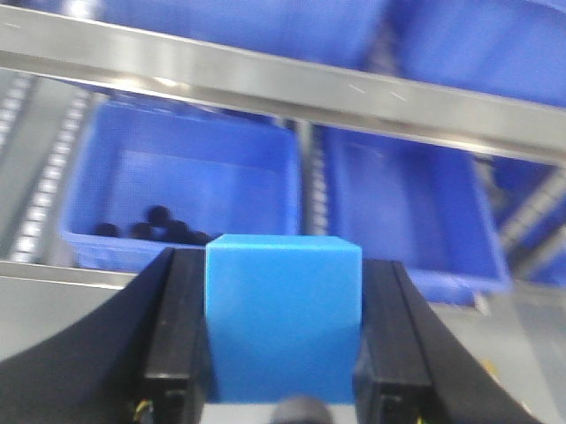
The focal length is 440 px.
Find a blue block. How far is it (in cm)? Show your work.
Pixel: (284, 293)
Edge pixels: (206, 318), (360, 318)
Apparent size = 360 - 206 = 154 px
True size: about 3.5 cm
Depth = focal length * true size / apparent size = 440 * 3.5 / 154 = 10.0 cm
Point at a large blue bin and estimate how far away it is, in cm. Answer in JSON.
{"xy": [325, 31], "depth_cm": 53.9}
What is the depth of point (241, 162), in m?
1.13
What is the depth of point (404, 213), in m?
1.20
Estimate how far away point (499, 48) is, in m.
0.55
